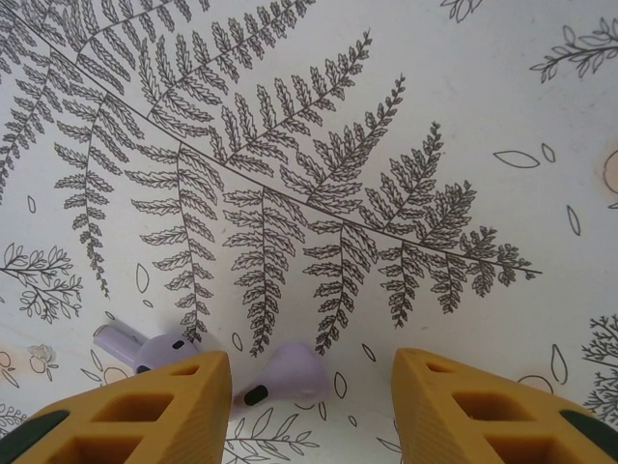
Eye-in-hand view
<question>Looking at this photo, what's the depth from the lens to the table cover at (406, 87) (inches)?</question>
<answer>3.4 in.</answer>
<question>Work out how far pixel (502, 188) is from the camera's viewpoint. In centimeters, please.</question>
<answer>8.4 cm.</answer>
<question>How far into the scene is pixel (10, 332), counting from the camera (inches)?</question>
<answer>4.7 in.</answer>
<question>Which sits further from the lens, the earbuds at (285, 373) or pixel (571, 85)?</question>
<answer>The earbuds at (285, 373).</answer>
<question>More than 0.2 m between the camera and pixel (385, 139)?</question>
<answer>No.</answer>
